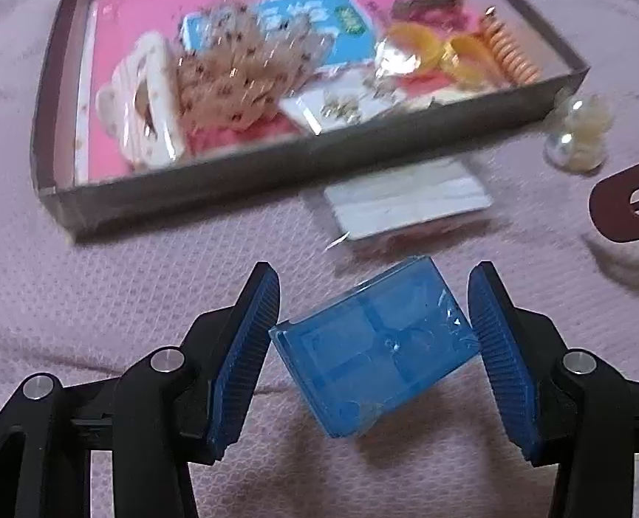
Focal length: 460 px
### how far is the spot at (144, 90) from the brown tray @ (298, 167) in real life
About 8.4 centimetres, straight-line.

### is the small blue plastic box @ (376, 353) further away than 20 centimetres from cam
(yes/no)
No

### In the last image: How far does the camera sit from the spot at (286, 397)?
17.3 centimetres from the camera.

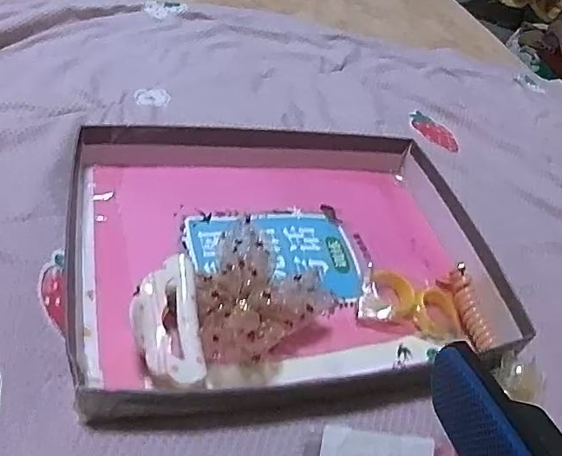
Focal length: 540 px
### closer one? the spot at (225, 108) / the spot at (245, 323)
That's the spot at (245, 323).

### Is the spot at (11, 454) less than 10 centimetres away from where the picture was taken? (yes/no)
No

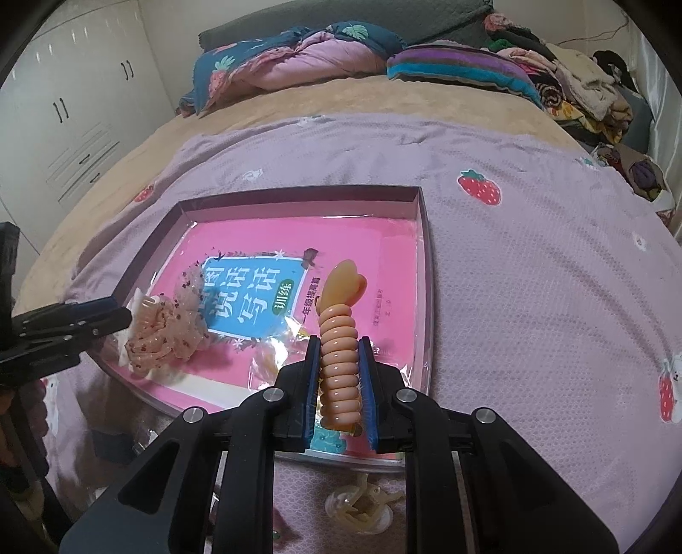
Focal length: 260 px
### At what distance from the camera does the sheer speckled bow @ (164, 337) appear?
The sheer speckled bow @ (164, 337) sits about 17.0 centimetres away.

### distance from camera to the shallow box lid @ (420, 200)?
Depth: 22.0 centimetres.

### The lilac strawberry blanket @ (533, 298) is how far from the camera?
I'd estimate 17.1 centimetres.

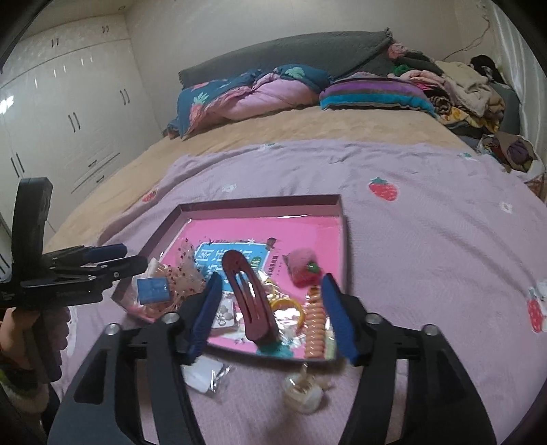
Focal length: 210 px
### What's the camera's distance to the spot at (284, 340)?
I'd say 18.6 centimetres.

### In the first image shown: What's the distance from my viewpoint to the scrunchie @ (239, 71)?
Roughly 21.1 centimetres.

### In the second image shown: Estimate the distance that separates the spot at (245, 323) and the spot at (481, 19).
Around 177.2 centimetres, point to point.

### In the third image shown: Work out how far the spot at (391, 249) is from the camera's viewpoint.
It's roughly 23.1 centimetres from the lens.

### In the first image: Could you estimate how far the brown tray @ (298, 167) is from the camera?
About 20.1 centimetres from the camera.

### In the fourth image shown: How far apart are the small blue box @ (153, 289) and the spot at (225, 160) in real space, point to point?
About 44.6 centimetres.

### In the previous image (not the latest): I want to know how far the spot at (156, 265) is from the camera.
26.4 centimetres from the camera.

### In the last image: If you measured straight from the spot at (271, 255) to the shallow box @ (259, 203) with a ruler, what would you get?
9.7 centimetres

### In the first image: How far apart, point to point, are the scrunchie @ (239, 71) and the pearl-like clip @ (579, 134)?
Straight line: 18.4 centimetres.

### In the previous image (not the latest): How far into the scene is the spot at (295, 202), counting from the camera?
About 26.6 centimetres.

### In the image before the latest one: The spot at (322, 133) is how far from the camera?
I'd say 40.6 centimetres.

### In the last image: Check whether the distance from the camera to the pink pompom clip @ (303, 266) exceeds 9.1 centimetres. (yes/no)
Yes

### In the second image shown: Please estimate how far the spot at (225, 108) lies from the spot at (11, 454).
Close to 36.6 centimetres.

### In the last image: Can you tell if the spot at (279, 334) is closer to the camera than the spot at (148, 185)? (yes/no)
Yes

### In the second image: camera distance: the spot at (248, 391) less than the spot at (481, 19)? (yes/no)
Yes

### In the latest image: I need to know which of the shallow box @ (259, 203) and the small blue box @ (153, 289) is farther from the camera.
The more distant is the shallow box.

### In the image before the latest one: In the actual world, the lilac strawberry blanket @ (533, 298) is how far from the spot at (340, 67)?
That's roughly 113.4 centimetres.

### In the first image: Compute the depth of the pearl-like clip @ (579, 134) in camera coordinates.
Its depth is about 21.0 centimetres.

